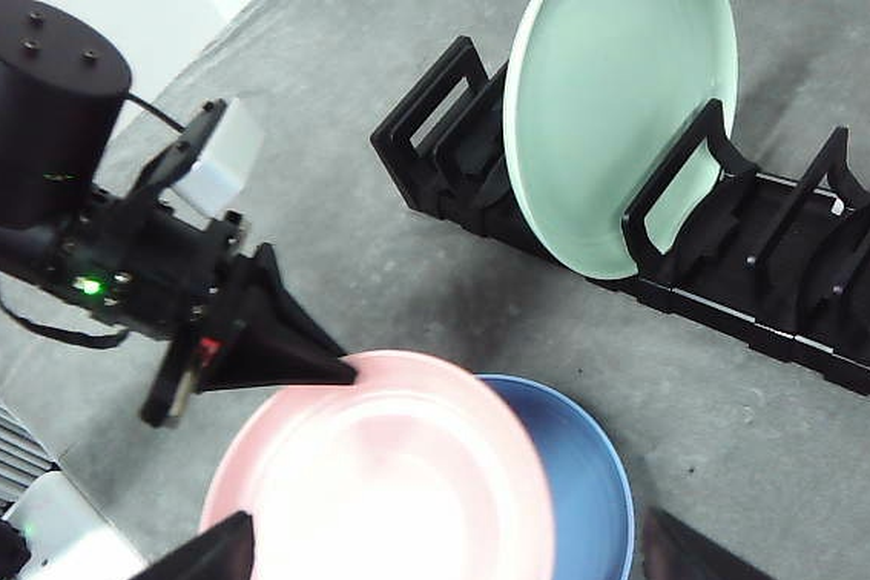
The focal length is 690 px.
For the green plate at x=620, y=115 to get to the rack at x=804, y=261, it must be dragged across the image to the right.
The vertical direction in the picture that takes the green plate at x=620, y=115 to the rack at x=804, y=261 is down.
